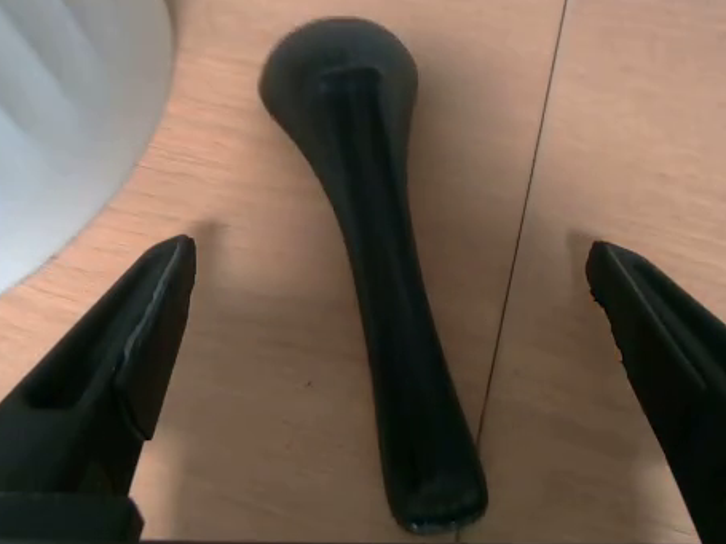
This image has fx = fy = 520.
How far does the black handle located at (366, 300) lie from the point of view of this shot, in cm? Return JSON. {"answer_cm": 11.9}
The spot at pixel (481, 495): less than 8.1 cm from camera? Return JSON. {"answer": false}
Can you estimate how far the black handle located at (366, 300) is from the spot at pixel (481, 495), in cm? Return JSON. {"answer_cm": 4.7}
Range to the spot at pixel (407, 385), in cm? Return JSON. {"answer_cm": 11.0}
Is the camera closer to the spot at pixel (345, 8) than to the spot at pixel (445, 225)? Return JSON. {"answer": false}
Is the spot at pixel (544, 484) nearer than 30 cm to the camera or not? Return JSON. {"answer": true}
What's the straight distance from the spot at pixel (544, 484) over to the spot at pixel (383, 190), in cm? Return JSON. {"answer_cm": 7.4}
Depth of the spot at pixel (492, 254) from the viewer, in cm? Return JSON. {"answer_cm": 13.1}
